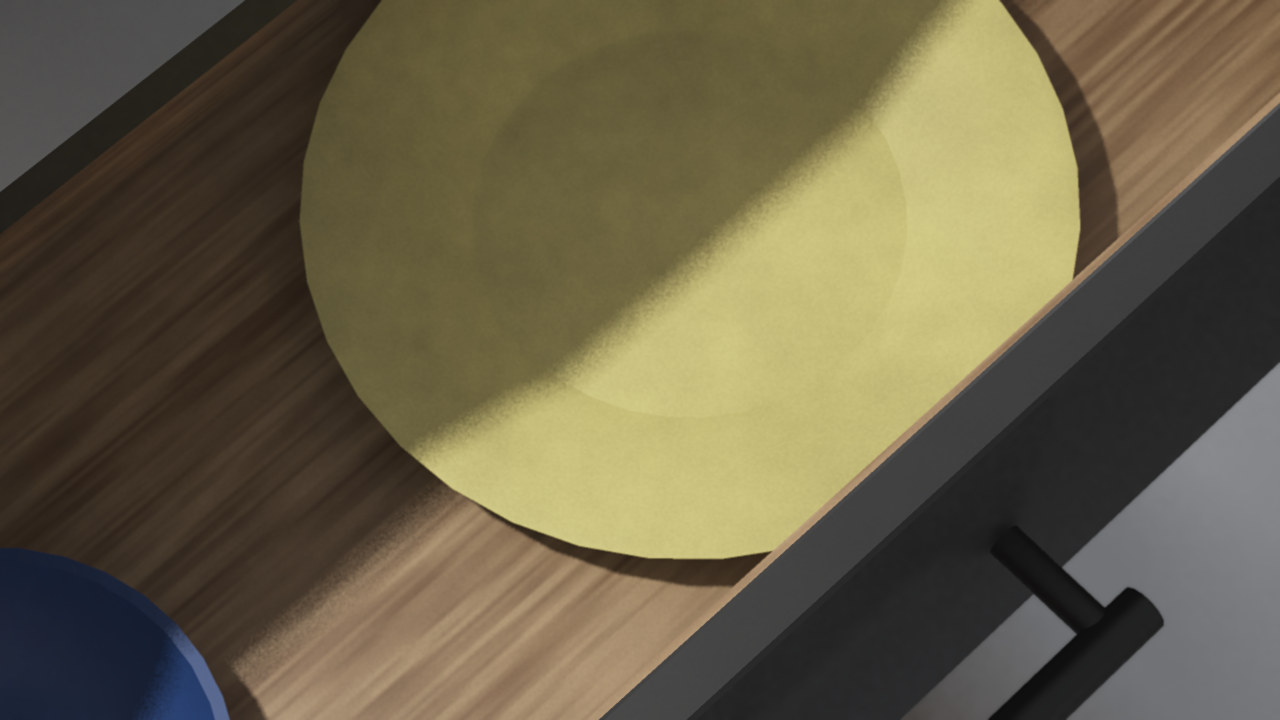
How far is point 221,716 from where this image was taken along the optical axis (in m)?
0.659

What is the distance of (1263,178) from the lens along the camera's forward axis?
22.89 inches

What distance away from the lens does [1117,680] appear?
1.023 m

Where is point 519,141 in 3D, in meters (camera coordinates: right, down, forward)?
(-0.029, -0.053, 0.738)

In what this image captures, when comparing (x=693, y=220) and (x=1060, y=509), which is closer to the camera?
(x=1060, y=509)

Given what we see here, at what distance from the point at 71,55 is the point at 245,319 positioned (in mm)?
153

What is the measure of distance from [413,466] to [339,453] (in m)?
0.018

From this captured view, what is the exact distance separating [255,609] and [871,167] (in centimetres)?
18.1

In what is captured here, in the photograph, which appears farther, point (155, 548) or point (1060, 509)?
point (155, 548)

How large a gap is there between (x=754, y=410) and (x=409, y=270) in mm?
88

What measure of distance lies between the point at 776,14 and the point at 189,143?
0.147m

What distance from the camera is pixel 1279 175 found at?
1.909 feet

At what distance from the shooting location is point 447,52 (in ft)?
2.428

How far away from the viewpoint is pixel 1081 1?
2.483 ft

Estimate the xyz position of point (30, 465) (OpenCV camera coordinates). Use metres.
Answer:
(-0.142, 0.025, 0.709)

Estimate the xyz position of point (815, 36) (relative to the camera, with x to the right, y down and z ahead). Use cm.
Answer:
(4.3, -7.9, 74.6)

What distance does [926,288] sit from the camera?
2.351 ft

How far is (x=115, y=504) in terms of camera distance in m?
0.705

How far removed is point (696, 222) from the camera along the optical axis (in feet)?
2.390

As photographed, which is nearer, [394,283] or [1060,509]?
[1060,509]

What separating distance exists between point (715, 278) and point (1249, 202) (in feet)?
0.569
